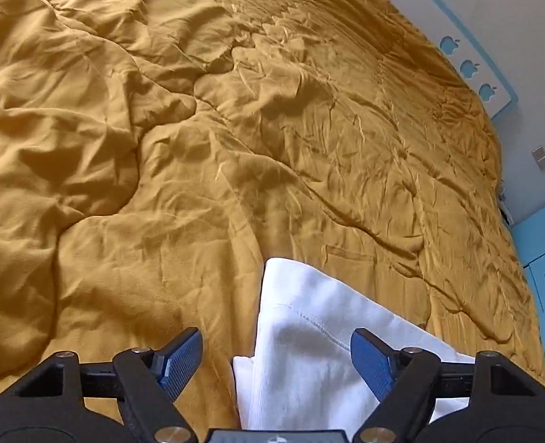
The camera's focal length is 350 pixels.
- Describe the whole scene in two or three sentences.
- A wrinkled mustard-coloured quilt fills most of the view, with a white piece of clothing lying on it near the bottom. Black gripper parts with blue-grey pads reach in along the bottom edge. At the top right there is a white panel with a blue edge and small cutouts, next to a pale wall.
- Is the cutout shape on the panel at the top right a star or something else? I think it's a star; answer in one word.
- Apple
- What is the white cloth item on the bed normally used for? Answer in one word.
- Wearing
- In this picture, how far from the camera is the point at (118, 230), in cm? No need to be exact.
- I'd say 18 cm.
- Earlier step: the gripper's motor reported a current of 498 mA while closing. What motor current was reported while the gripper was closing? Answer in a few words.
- 498 mA
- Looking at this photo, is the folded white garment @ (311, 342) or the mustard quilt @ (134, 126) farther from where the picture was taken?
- The mustard quilt is further away.
